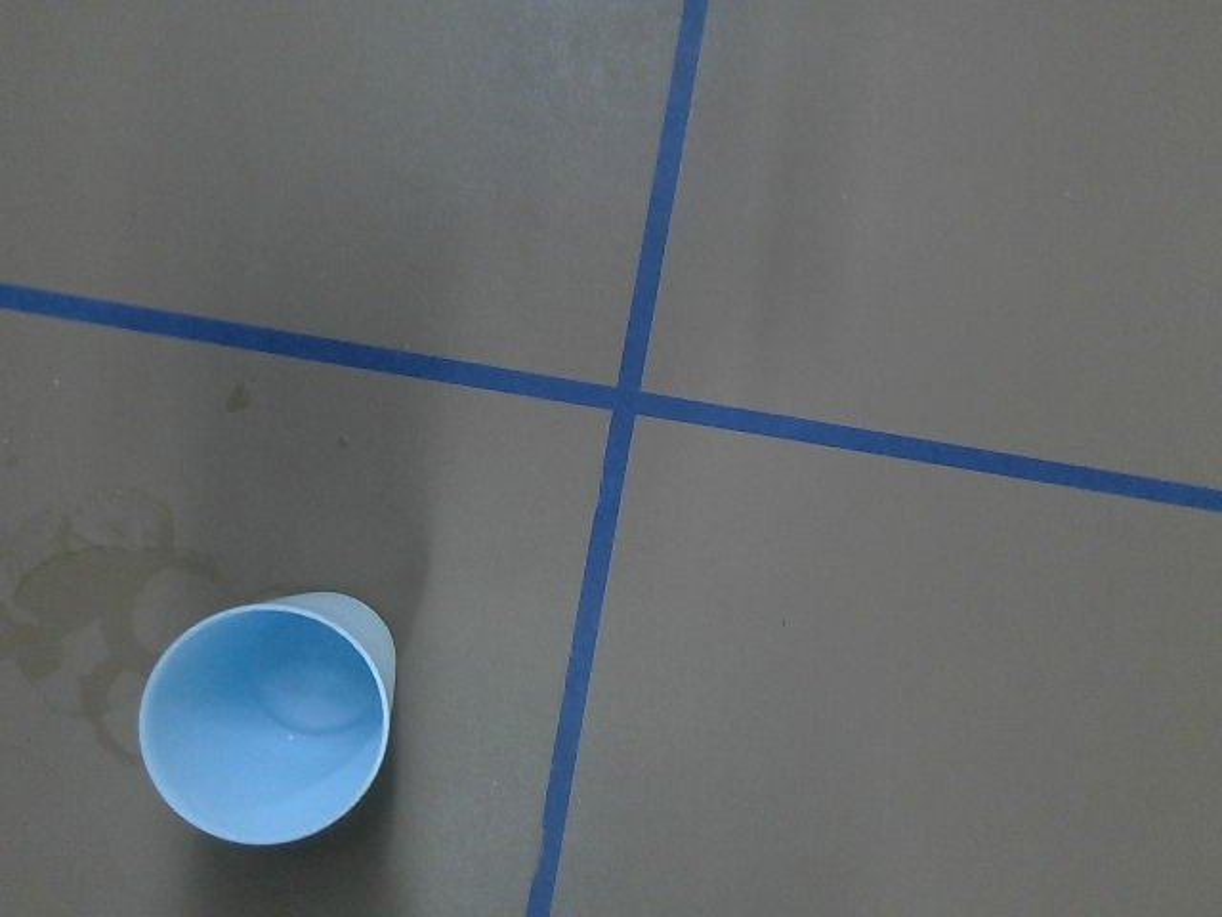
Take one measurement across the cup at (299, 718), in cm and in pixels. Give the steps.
Actual size ≈ 9.0 cm
Endpoints: (140, 718), (388, 718)
Size in pixels = 388 − 140 = 248 px
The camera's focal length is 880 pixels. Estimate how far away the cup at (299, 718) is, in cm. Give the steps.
Depth = focal length × actual size ÷ size in pixels = 880 × 9.0 ÷ 248 = 31.9 cm
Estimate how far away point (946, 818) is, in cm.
38.2
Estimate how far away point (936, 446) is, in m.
0.377
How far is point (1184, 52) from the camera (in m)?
0.384
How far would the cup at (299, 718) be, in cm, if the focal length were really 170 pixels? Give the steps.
Depth = focal length × actual size ÷ size in pixels = 170 × 9.0 ÷ 248 = 6.2 cm
